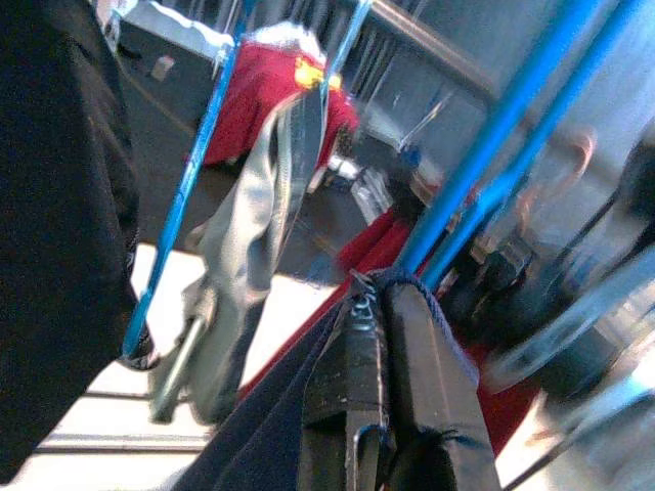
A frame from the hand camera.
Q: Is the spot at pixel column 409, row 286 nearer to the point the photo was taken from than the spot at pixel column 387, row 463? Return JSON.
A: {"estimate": false}
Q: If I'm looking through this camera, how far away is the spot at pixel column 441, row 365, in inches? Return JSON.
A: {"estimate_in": 3}
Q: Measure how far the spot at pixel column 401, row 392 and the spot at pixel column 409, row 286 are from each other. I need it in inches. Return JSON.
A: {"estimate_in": 1}
